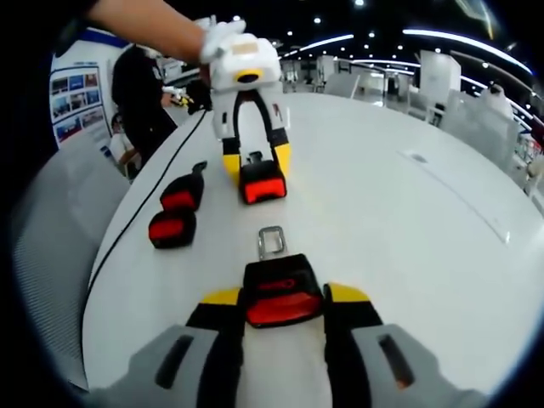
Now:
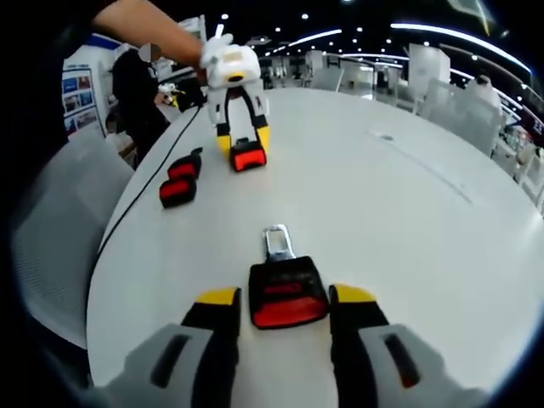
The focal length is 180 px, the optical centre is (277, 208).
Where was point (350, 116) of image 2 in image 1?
[373, 128]
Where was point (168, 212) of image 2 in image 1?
[161, 253]
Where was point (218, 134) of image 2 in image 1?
[225, 152]
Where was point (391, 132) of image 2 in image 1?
[419, 150]
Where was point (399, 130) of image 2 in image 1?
[426, 147]
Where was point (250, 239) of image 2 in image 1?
hidden
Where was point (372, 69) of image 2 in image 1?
[383, 75]
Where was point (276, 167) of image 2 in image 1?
[299, 200]
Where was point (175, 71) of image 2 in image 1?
[184, 72]
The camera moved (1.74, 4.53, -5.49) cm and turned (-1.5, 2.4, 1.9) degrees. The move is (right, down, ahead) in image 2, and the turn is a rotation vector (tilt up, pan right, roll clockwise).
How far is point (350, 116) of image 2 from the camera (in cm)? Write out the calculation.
Match in image 1: (373, 128)
Lens distortion: too large to triangulate
Estimated depth ≈ 49.6 cm
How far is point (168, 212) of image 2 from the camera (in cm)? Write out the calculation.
Match in image 1: (161, 253)
Lens distortion: too large to triangulate
Estimated depth ≈ 20.9 cm
